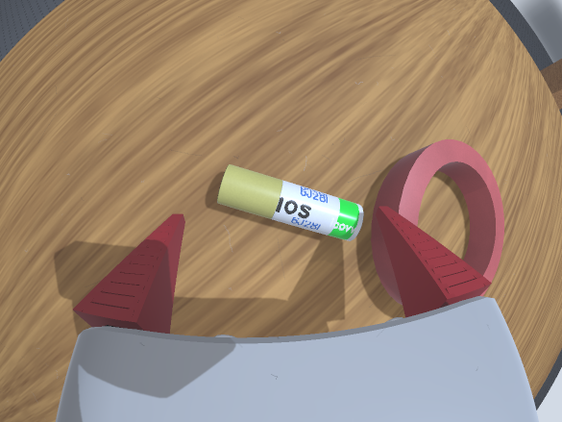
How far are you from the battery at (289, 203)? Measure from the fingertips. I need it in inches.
0.3 inches
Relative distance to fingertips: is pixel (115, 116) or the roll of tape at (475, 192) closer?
pixel (115, 116)
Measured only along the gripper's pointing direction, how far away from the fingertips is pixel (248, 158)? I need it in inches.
1.4 inches
